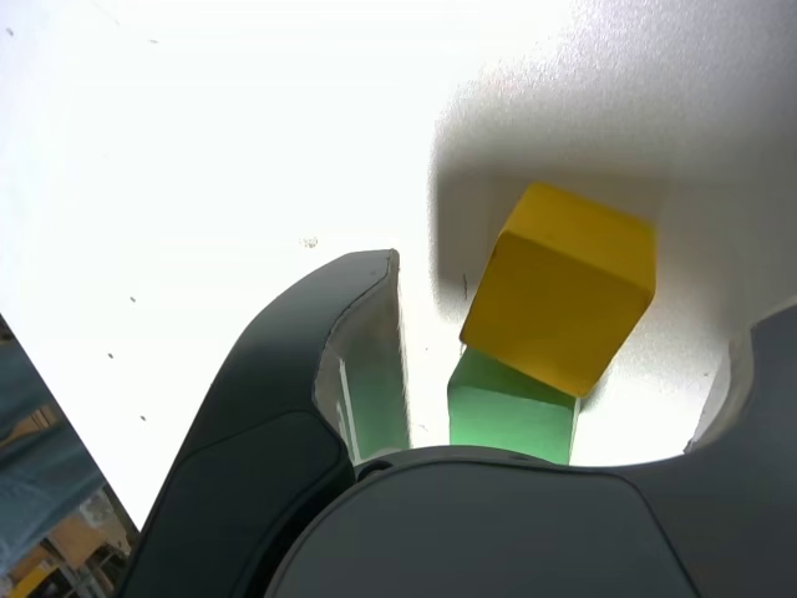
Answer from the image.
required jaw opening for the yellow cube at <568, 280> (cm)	4.0
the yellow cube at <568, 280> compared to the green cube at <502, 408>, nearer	yellow cube
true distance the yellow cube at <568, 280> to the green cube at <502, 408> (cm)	5.0
